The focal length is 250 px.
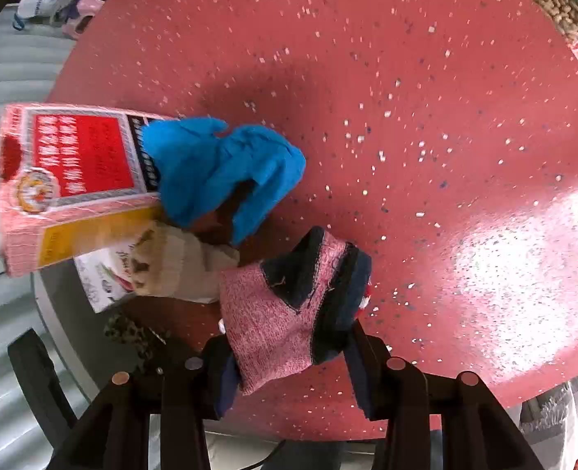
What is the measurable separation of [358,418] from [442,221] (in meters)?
0.194

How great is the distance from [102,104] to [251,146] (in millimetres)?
275

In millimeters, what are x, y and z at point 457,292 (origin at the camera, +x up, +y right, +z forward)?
(-37, 113, 141)

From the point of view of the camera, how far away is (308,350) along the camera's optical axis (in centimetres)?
9.7

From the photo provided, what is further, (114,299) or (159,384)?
(114,299)

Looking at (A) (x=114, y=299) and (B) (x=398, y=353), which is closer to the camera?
(B) (x=398, y=353)

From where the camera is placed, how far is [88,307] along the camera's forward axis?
24.6 centimetres

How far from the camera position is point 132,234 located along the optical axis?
17.3 cm

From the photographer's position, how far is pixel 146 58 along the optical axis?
0.200 meters

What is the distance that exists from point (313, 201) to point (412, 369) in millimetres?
121

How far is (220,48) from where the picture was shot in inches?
6.61

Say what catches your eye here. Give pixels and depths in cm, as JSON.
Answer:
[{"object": "pink sock", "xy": [280, 319], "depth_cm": 9.4}, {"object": "red table", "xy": [415, 113], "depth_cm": 13.0}]

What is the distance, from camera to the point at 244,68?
165 millimetres

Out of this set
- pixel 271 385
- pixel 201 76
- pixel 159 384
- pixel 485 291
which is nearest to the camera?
pixel 159 384

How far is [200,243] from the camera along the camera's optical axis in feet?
0.596

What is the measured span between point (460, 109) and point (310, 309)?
14.8cm

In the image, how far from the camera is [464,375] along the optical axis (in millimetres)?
62

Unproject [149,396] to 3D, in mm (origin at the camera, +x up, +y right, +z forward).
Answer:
(-53, -48, 63)
